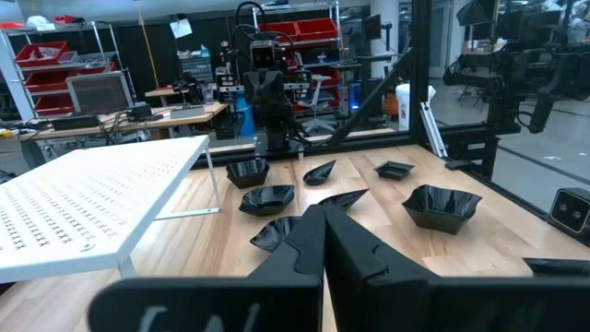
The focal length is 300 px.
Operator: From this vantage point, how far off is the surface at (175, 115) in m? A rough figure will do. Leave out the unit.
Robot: 2.0
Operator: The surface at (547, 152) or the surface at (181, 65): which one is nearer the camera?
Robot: surface at (547, 152)
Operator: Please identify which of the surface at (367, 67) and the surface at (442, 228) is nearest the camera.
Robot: surface at (442, 228)
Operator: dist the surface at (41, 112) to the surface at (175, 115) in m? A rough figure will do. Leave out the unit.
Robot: 2.7
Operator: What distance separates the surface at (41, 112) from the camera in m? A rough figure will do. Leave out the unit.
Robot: 3.5
